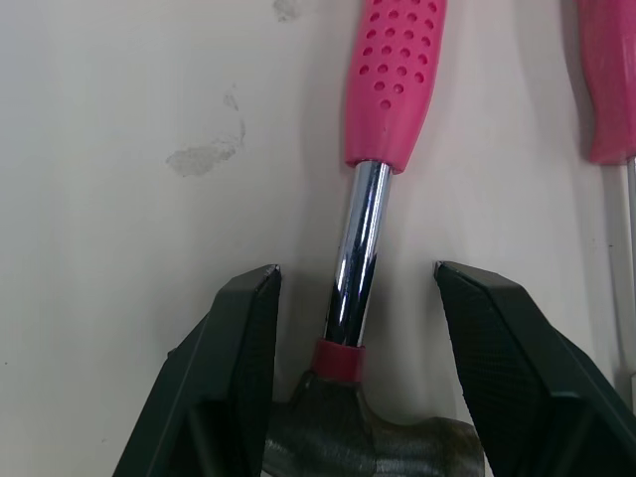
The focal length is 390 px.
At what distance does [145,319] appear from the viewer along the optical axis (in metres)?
0.098

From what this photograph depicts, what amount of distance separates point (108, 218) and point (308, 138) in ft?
0.185

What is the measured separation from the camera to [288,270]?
10.0 cm

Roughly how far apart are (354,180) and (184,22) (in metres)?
0.067

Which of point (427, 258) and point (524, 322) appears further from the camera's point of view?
point (427, 258)

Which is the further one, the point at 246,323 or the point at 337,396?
the point at 337,396

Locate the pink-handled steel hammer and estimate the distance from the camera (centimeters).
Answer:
(396, 82), 9.4 centimeters

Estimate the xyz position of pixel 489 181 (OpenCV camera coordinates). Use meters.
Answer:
(0.046, -0.015, 0.104)

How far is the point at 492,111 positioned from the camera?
0.347 ft

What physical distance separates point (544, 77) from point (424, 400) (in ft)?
0.306

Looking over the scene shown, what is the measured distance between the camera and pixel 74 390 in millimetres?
95

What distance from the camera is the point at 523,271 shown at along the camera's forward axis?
3.95 inches

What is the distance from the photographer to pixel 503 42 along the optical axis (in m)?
0.108

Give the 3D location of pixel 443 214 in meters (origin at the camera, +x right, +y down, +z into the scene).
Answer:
(0.033, -0.006, 0.102)

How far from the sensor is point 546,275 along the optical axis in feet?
0.327

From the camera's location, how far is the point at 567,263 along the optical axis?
0.328ft

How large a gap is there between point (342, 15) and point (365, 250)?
0.067 metres

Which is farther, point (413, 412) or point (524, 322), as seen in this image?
point (413, 412)
